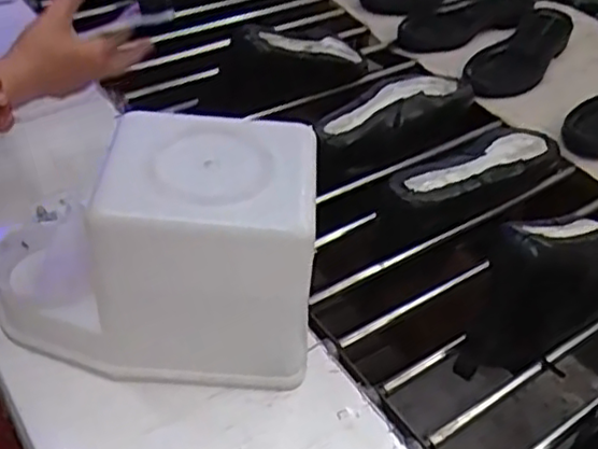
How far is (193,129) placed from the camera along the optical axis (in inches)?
20.66

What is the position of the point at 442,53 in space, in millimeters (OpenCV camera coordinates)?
(219, -260, 1103)

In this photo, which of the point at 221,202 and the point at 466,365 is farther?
the point at 466,365

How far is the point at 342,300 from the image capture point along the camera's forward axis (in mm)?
679

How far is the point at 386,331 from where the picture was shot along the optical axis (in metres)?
0.662

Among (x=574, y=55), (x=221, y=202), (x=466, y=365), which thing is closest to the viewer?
(x=221, y=202)

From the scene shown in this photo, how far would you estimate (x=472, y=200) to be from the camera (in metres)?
0.753

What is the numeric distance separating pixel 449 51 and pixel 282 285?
75.3 centimetres

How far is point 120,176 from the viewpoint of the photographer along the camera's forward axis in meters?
0.483

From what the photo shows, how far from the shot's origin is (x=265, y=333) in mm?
512

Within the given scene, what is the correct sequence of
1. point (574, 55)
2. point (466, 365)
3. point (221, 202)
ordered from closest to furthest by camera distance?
point (221, 202) → point (466, 365) → point (574, 55)

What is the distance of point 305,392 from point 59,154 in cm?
45.4

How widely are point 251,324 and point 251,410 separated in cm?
7.5

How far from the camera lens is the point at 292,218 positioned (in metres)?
0.464

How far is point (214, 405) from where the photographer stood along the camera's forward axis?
1.753 ft

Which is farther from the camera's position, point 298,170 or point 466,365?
point 466,365

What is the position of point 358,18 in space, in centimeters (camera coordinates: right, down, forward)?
(9.7, -33.5, 118.1)

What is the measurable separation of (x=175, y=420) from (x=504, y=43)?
2.677 ft

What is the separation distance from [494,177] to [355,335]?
240 millimetres

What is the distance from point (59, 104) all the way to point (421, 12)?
58.1 centimetres

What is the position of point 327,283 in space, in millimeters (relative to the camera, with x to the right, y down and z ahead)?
(27, 57, 687)

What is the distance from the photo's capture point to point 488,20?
3.862 ft
